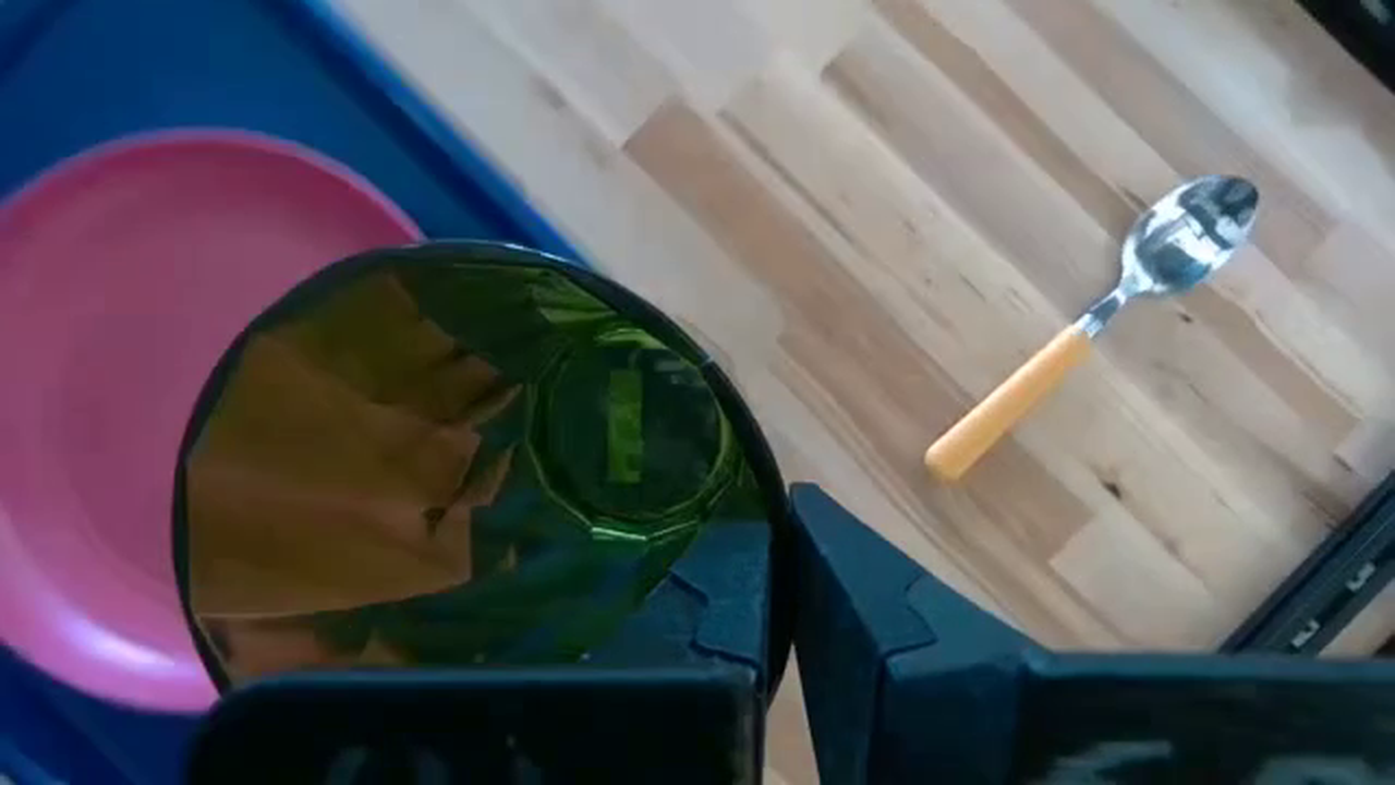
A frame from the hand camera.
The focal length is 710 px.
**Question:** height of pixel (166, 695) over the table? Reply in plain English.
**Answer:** Measured up from the table, pixel (166, 695) is at 0.044 meters.

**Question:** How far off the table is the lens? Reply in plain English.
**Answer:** The lens's height over the table is 0.344 meters.

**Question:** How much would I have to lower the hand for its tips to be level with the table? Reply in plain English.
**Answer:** The tool tip's height over the table is 0.234 meters.

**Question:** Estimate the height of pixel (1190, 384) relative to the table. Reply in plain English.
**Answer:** Measured up from the table, pixel (1190, 384) is at 0.000 meters.

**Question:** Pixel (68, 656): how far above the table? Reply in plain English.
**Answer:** Pixel (68, 656) is 0.039 meters above the table.

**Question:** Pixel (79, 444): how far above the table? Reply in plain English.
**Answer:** Measured up from the table, pixel (79, 444) is at 0.015 meters.

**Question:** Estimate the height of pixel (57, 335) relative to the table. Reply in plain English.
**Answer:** Relative to the table, the height of pixel (57, 335) is 0.020 meters.

